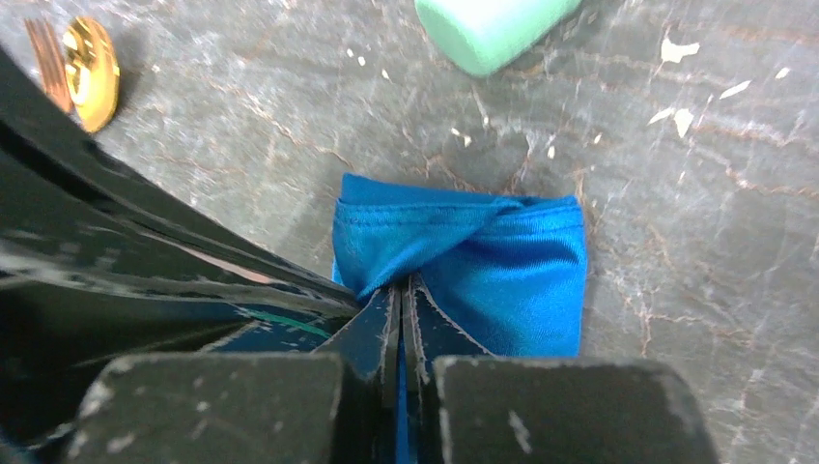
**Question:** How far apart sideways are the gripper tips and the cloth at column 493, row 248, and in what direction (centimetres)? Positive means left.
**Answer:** -2.9

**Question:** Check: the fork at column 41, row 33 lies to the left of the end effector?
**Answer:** Yes

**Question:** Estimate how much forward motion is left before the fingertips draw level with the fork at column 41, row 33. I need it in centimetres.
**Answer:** 16.3

